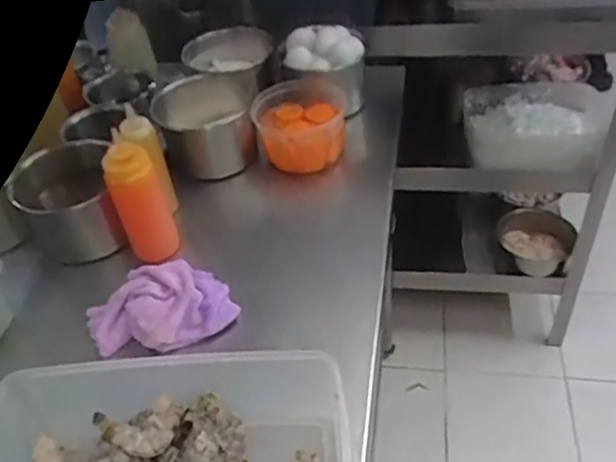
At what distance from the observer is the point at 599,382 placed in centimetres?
151.6

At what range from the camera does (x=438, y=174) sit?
1.271 m

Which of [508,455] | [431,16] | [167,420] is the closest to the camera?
[167,420]

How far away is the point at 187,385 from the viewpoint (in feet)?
2.084

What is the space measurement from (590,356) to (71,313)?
1.238 meters

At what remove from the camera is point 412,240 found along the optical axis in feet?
4.664

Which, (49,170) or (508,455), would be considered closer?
(49,170)

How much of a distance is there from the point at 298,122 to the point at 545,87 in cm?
66.4

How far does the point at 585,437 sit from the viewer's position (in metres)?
1.506

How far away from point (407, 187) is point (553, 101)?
1.181ft

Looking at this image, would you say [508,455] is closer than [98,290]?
No

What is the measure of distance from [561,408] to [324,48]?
1.055 m

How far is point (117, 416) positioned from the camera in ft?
2.113

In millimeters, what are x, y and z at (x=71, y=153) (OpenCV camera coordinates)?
(-312, -103, 829)

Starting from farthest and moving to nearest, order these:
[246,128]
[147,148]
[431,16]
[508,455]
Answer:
[508,455] → [431,16] → [246,128] → [147,148]

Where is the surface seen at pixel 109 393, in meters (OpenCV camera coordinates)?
(-0.201, 0.164, 0.634)

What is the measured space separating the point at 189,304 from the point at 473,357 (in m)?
1.035

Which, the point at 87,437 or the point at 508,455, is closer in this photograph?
the point at 87,437

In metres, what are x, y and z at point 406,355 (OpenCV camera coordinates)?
(0.250, 0.317, 1.599)

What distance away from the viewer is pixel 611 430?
1.499 m

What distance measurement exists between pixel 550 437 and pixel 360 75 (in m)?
1.032

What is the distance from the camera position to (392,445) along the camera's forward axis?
57.23 inches

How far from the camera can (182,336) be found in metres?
0.724
